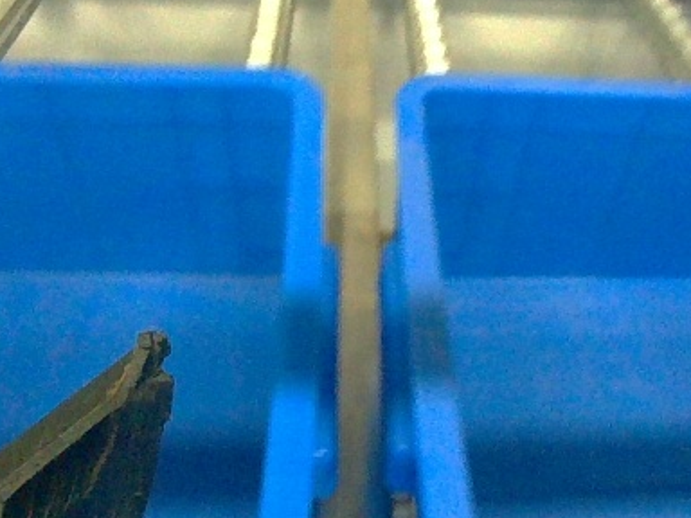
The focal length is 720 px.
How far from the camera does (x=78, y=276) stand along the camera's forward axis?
1.595 ft

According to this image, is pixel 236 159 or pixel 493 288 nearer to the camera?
pixel 236 159

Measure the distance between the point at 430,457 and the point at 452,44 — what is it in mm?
817

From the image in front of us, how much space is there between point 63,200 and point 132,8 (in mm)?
605

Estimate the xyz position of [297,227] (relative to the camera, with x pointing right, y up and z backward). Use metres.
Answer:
(-0.020, 0.013, -0.313)

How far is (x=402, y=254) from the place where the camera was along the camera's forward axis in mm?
307

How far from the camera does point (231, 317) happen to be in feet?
1.526

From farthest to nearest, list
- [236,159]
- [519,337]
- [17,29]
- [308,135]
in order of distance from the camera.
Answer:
1. [17,29]
2. [519,337]
3. [236,159]
4. [308,135]

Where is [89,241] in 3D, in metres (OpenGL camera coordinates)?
(-0.158, 0.011, -0.463)

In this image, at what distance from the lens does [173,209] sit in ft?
1.442

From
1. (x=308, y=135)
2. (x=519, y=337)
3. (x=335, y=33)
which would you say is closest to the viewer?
(x=308, y=135)

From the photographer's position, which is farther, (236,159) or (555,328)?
(555,328)

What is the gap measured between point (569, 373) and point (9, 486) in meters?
0.415

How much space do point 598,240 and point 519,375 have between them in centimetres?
10.3

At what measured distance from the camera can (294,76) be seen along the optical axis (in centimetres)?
37.9

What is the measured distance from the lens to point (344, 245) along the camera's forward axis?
1.618ft

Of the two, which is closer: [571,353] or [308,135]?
[308,135]

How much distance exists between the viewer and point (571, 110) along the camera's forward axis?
0.388m

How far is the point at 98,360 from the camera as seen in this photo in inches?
17.68

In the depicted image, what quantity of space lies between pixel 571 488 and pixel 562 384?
2.54 inches

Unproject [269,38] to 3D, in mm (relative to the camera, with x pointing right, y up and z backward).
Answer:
(-78, 227, -746)

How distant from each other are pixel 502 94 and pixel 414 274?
137 mm

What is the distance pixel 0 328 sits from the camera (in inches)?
18.28
